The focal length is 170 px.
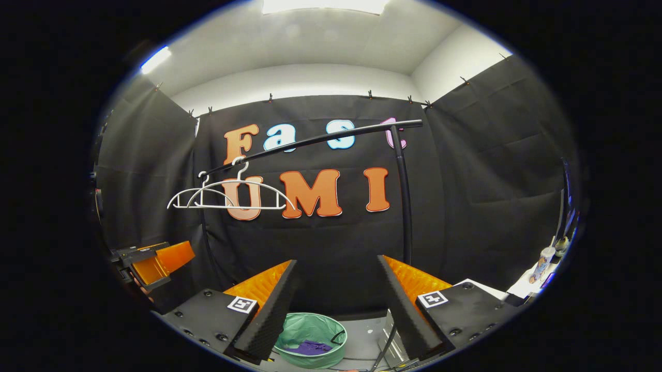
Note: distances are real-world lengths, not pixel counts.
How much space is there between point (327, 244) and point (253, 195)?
0.600m

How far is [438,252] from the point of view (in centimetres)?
106.6

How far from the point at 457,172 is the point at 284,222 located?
132.8 cm

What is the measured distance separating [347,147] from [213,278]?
5.233 feet

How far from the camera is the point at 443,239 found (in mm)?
1081

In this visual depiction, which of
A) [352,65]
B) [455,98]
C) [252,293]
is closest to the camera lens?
[252,293]

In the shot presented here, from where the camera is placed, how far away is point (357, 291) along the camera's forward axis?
39.76 inches

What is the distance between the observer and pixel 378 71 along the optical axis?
1.965m

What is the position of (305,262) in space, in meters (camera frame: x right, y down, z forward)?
(-0.183, 0.551, 1.004)

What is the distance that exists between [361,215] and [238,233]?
85.3 cm

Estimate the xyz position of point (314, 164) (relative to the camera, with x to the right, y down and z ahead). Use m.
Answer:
(-0.121, -0.186, 1.061)

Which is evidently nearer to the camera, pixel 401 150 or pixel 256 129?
pixel 401 150

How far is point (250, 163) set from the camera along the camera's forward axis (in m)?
1.014

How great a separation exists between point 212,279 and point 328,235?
109.1cm

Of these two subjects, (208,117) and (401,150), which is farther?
(208,117)

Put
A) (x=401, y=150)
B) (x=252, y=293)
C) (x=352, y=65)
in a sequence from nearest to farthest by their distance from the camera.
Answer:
(x=252, y=293) → (x=401, y=150) → (x=352, y=65)

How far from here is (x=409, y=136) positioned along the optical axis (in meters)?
1.152

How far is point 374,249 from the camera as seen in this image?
105.0cm

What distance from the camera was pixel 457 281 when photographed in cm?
85.9

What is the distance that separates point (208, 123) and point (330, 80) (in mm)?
1708

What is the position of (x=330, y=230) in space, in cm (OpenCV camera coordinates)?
(-1.7, 29.3, 103.8)

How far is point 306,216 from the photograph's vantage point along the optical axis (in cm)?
102.9

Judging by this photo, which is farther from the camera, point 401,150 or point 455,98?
point 455,98
